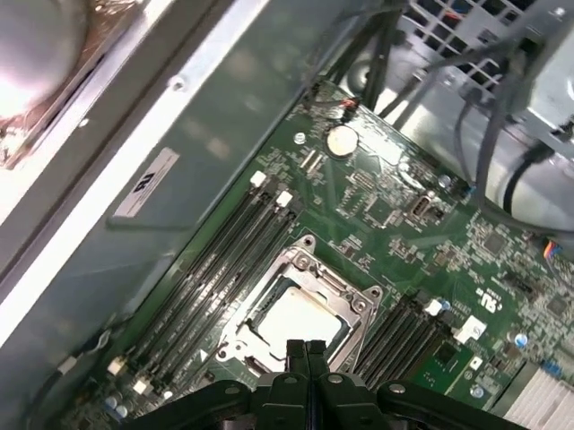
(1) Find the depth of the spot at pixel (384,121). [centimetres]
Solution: 23.9 cm
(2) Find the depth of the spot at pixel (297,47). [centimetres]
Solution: 17.3 cm
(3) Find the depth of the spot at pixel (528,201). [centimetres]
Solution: 24.8 cm
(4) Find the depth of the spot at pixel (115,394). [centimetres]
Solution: 23.3 cm
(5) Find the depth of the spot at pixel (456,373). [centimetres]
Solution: 20.2 cm
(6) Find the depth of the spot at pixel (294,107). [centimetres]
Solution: 23.9 cm
